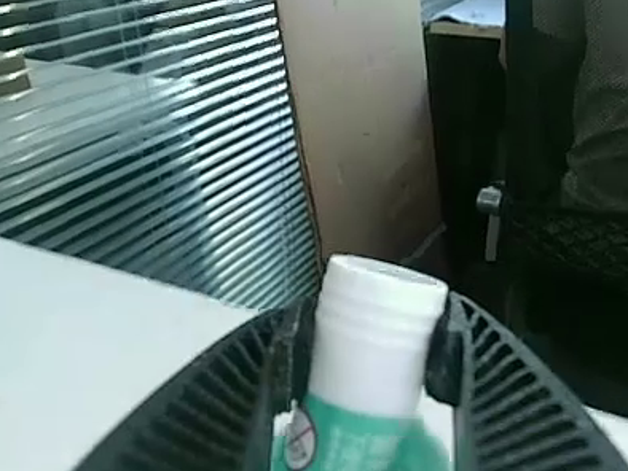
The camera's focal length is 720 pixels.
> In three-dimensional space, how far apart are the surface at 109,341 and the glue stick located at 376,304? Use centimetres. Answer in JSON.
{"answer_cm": 44.5}
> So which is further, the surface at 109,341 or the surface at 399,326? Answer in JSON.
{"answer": "surface at 109,341"}
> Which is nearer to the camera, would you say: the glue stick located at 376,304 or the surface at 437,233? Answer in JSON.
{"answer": "glue stick located at 376,304"}
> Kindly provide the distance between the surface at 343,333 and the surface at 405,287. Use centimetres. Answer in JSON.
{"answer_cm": 1.3}
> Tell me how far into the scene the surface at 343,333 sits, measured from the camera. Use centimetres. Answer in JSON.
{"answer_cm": 12.4}
